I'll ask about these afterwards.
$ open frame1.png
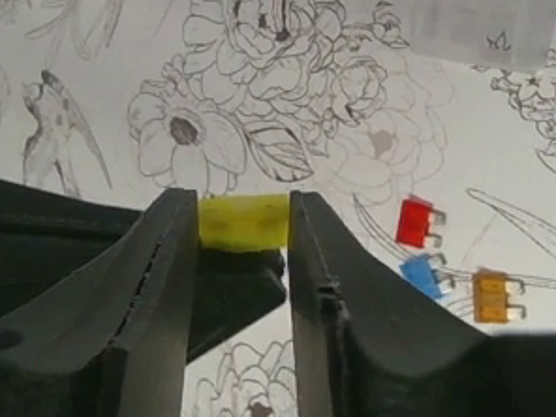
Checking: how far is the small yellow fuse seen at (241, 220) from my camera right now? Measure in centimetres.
15.3 cm from the camera.

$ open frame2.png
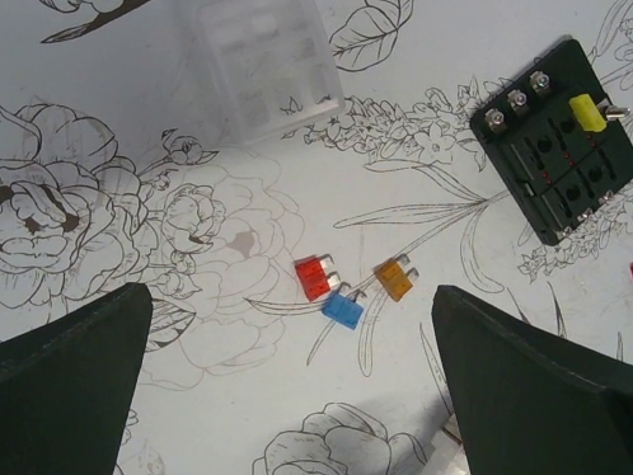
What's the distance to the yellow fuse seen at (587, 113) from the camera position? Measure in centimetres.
That's 23.7 cm.

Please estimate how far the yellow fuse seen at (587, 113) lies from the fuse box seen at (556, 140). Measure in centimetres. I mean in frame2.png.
About 1.8 cm.

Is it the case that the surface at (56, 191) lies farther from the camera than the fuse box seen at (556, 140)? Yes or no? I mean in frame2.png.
No

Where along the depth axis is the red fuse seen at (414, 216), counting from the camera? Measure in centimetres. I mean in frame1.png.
Approximately 31.7 cm.

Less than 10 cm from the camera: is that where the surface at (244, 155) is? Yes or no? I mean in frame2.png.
No

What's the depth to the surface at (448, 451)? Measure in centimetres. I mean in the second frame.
It's roughly 26.2 cm from the lens.

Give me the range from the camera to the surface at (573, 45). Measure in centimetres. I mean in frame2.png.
That's 25.5 cm.

